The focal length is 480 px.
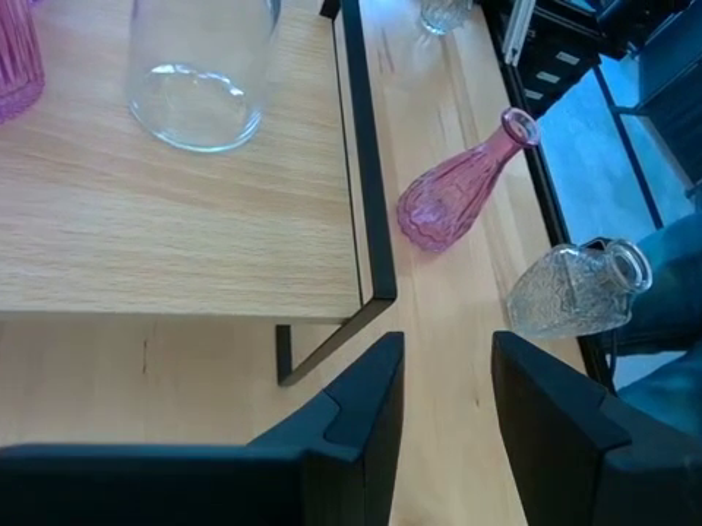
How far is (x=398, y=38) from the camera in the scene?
55.6cm

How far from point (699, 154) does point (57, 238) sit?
298.7 centimetres

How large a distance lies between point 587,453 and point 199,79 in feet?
0.77

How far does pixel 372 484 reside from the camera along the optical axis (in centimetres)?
6.4

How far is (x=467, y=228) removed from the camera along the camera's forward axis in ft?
1.38

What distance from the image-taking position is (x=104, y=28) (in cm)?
22.9

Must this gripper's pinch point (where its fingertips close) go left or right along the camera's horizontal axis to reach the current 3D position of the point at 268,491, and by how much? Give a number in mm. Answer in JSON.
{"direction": "left", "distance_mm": 28}

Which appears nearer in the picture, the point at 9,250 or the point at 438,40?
the point at 9,250

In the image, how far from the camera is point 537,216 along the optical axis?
0.52 metres

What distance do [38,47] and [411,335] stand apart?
0.30 meters

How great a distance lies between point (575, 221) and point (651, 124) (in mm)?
1206

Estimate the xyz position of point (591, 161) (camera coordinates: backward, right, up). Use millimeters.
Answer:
(-2209, 1180, 500)

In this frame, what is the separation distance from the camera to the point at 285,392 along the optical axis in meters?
0.34

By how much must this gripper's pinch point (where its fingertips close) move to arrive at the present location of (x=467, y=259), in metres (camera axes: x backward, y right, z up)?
(-0.347, 0.092, 0.024)

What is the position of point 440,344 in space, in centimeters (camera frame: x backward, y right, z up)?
(-40.2, 7.8, -7.0)

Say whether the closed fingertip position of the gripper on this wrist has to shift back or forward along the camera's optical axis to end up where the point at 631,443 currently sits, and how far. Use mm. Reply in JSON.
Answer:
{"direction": "back", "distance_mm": 53}

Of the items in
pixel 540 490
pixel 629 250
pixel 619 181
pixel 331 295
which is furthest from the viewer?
pixel 619 181

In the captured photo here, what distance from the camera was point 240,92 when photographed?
9.52 inches

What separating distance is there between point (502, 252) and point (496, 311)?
7.1 cm

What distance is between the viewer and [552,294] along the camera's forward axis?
1.251 feet

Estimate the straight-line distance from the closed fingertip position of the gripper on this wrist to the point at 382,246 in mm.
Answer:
94

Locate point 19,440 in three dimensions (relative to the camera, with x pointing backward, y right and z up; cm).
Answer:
(-27.6, -18.0, -9.7)

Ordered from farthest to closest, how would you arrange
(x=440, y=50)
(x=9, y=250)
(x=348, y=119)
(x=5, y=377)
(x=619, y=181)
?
(x=619, y=181) > (x=440, y=50) > (x=5, y=377) > (x=348, y=119) > (x=9, y=250)

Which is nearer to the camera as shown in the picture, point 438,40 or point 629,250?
point 629,250

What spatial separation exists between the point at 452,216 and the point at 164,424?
26.8 centimetres

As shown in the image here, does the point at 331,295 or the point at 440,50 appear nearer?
the point at 331,295

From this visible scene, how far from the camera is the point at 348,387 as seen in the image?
76mm
